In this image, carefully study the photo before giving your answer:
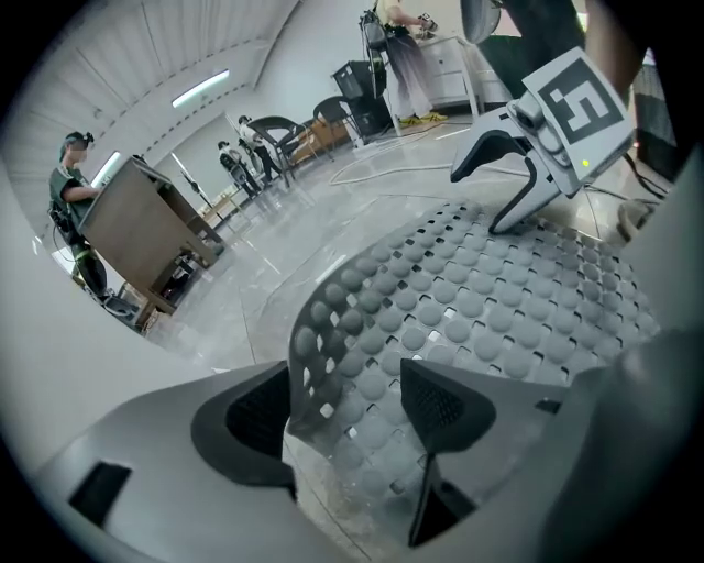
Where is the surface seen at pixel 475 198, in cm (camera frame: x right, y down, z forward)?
(20.7, -13.6, 22.2)

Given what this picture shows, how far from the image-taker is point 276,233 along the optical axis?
519 millimetres

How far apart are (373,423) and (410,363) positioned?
0.076 m

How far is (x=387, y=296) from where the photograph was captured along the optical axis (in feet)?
0.563

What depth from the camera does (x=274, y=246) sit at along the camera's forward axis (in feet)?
1.461

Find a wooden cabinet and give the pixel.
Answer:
(143,231)

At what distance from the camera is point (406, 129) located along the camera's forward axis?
3.746 feet

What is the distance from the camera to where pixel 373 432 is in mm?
104

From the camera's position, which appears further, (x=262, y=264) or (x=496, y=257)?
(x=262, y=264)

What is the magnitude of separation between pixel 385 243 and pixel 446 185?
0.218m

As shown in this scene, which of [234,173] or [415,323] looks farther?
[234,173]

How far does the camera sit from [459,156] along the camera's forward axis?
0.515ft

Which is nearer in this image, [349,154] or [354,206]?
[354,206]

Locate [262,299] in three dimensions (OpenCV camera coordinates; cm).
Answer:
(-16.9, 3.7, 29.5)

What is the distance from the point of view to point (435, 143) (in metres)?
0.522

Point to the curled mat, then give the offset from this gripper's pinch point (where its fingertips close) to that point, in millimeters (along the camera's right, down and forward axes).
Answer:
(495, 319), offset (117, -19, 6)

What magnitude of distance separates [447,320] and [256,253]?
53.7 cm

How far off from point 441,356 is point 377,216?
0.263 m

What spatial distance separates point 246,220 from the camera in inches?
46.90
